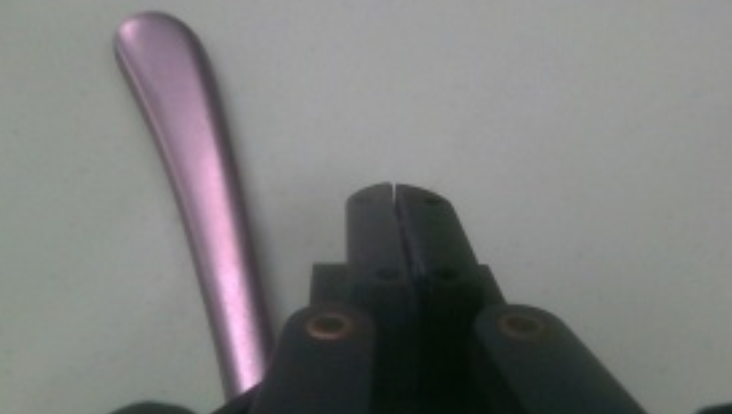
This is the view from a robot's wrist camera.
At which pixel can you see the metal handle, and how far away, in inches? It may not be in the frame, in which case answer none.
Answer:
<196, 198>, 4.8 inches
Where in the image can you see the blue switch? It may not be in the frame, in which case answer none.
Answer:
none
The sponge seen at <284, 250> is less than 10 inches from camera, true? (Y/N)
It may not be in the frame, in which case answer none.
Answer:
none
